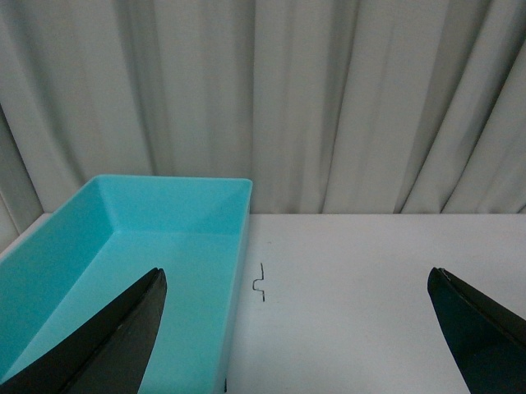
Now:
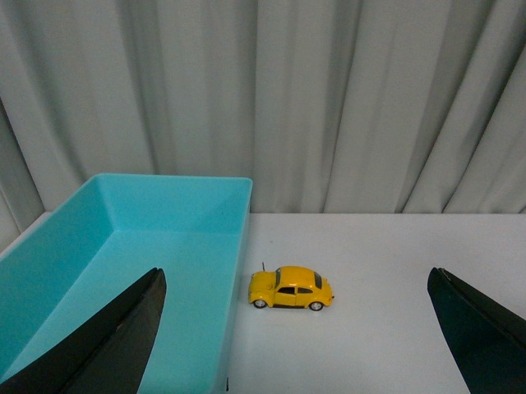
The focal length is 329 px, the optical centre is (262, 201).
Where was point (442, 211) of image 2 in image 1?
[441, 211]
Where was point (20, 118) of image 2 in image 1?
[20, 120]
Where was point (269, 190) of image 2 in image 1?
[268, 191]
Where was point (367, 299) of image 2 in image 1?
[366, 299]
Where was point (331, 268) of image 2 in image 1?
[330, 268]
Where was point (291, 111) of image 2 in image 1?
[289, 112]
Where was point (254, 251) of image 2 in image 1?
[253, 252]
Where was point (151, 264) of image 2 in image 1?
[151, 265]
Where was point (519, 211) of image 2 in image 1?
[517, 211]
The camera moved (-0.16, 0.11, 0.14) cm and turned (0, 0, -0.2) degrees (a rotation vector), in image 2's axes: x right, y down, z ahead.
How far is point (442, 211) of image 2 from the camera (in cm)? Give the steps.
Match in image 1: (441, 211)
Lens distortion: small
Corrected for the turn = (441, 211) rotated by (0, 0, 0.2) degrees = (441, 212)
Shift in x = 441 - 442 = -1 px, too small to triangulate
Estimated depth ≈ 60.6 cm
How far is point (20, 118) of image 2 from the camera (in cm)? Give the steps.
Match in image 1: (20, 120)
Lens distortion: small
Corrected for the turn = (20, 120) rotated by (0, 0, 0.2) degrees = (20, 119)
Shift in y = 119 - 118 = 1 px, too small to triangulate
Estimated depth ≈ 48.7 cm
